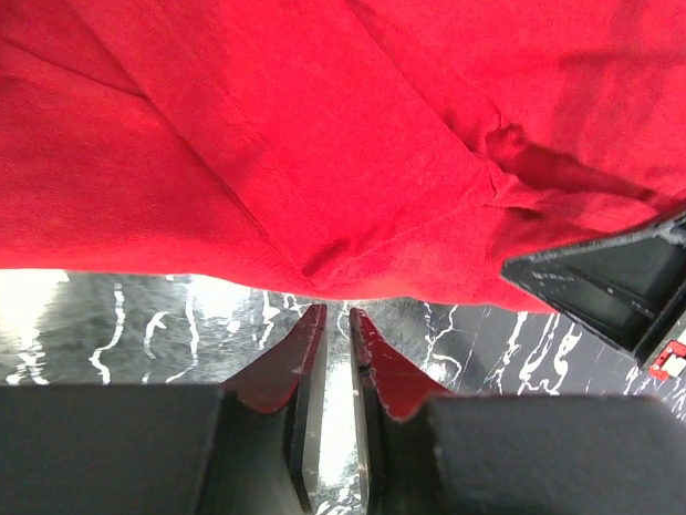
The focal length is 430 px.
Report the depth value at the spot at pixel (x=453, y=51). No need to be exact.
21 cm
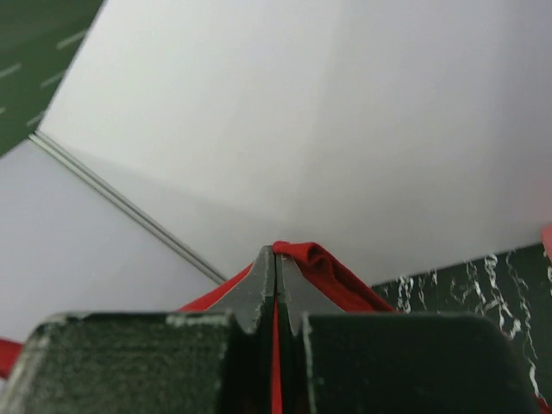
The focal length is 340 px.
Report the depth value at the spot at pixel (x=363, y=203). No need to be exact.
77 cm
